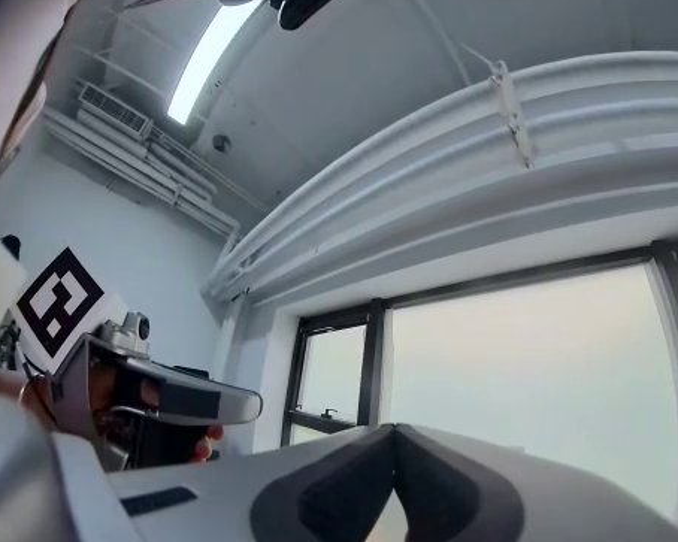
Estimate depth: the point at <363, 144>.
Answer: 0.91 m
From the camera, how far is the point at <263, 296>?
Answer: 2.50 m
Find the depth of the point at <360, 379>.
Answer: 1.34 m
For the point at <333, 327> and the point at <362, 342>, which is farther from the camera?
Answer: The point at <333, 327>
